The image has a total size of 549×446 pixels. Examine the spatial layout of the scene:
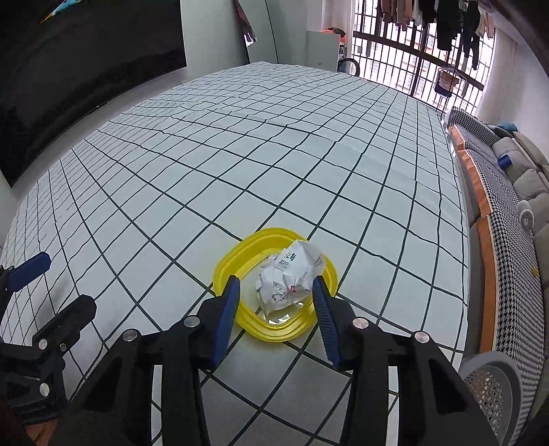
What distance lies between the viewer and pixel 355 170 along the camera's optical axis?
221mm

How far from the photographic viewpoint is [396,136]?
292 mm

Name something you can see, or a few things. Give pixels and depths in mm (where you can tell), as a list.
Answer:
- shallow yellow dish (240, 252): 142 mm
- sofa (504, 197)
- crumpled white paper ball (286, 278): 116 mm
- grey perforated waste basket (490, 384)
- large dark screen (85, 69)

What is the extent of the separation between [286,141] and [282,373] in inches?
9.97

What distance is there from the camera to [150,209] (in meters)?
0.186

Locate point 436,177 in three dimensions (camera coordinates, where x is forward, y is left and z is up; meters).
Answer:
(0.227, -0.227, 0.080)

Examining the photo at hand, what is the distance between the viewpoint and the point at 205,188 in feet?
0.659

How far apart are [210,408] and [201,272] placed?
9.8 cm

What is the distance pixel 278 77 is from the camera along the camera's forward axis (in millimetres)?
505

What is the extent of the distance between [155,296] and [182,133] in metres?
0.257

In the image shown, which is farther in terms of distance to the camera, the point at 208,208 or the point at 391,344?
the point at 208,208

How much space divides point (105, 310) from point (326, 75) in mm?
824

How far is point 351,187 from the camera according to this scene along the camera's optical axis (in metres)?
0.204

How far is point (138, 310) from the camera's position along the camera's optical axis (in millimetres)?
127

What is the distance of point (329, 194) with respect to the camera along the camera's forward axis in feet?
0.643

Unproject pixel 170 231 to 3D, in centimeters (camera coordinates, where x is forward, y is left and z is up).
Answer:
(17.0, 9.3, 0.3)

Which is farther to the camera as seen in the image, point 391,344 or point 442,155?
point 442,155

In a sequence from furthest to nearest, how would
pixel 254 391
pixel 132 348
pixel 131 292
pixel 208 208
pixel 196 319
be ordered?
pixel 208 208, pixel 131 292, pixel 254 391, pixel 196 319, pixel 132 348
